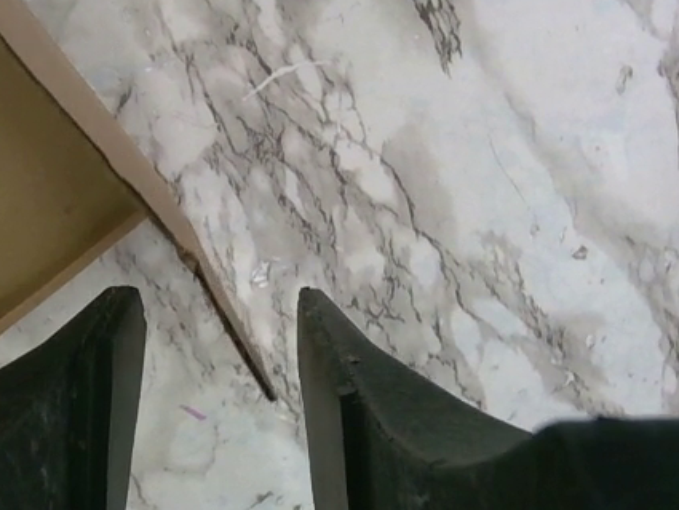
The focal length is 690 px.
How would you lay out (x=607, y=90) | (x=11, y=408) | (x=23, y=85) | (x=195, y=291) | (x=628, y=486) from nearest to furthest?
(x=628, y=486) < (x=11, y=408) < (x=23, y=85) < (x=195, y=291) < (x=607, y=90)

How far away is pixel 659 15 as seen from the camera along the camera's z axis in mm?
321

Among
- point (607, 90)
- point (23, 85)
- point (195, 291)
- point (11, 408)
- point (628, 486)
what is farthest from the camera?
point (607, 90)

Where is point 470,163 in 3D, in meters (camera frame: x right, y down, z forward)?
(0.055, -0.040, 0.308)

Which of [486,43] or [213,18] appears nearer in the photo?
[213,18]

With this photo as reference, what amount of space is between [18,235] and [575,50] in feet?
0.82

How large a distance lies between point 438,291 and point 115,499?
21.5 centimetres

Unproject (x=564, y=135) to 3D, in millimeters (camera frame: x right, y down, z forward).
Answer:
(97, -53, 318)

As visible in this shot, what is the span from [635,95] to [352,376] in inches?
10.91

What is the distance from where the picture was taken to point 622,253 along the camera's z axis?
335 mm

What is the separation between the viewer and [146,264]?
0.28m

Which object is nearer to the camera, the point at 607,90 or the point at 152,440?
the point at 152,440

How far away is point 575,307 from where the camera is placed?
0.33 m

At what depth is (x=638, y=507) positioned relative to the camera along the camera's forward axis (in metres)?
0.03

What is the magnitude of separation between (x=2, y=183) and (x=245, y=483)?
6.42 inches

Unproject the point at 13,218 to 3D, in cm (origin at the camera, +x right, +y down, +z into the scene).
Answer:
(-12.9, -1.4, 26.0)

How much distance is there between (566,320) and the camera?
13.10 inches

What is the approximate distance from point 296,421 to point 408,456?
0.819 ft

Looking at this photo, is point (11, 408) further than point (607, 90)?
No

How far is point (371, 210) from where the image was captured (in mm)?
300

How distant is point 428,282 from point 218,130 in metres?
0.11

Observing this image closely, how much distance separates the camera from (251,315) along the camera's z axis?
293mm

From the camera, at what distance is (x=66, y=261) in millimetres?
259
